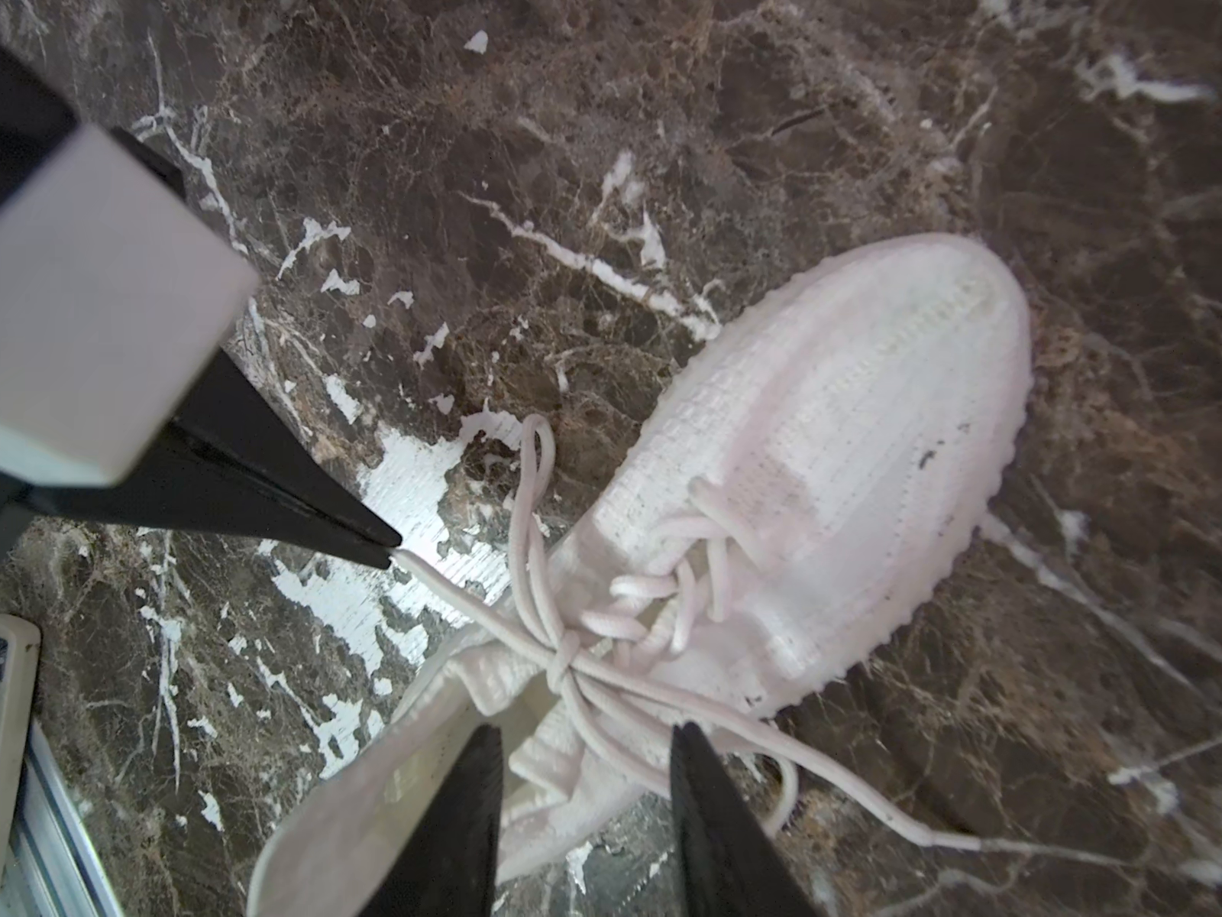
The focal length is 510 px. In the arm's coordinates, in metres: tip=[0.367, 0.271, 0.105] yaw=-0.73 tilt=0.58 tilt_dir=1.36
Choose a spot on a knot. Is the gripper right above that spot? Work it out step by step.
Knot: pixel (569, 644)
Where the gripper would land: (622, 686)
Error right in the picture ~ -0.014 m
Error up in the picture ~ 0.009 m
Picture right, in the arm's axes = (cos(yaw), sin(yaw)) = (cos(-0.73), sin(-0.73)) = (0.745, -0.667)
Picture up, in the arm's axes = (-sin(yaw), cos(yaw)) = (0.667, 0.745)
Move = error right * picture right + error up * picture up = -0.014 * (0.745, -0.667) + 0.009 * (0.667, 0.745) = (-0.004, 0.016) m
Target = tip + move = (0.367, 0.271) + (-0.004, 0.016) = (0.363, 0.287) m
Distance to move = sqrt((-0.004)**2 + 0.016**2) = 0.016 m
Lined up (within 0.02 m)? 0.016 < 0.02, so yes
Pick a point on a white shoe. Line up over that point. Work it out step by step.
White shoe: pixel (783, 517)
Where the gripper would land: (622, 686)
Error right in the picture ~ 0.039 m
Error up in the picture ~ 0.038 m
Picture right, in the arm's axes = (cos(yaw), sin(yaw)) = (cos(-0.73), sin(-0.73)) = (0.745, -0.667)
Picture up, in the arm's axes = (-sin(yaw), cos(yaw)) = (0.667, 0.745)
Move = error right * picture right + error up * picture up = 0.039 * (0.745, -0.667) + 0.038 * (0.667, 0.745) = (0.054, 0.002) m
Target = tip + move = (0.367, 0.271) + (0.054, 0.002) = (0.421, 0.273) m
Distance to move = sqrt(0.054**2 + 0.002**2) = 0.054 m
Lined up to begin with (within 0.02 m)? 0.054 >= 0.02, so no
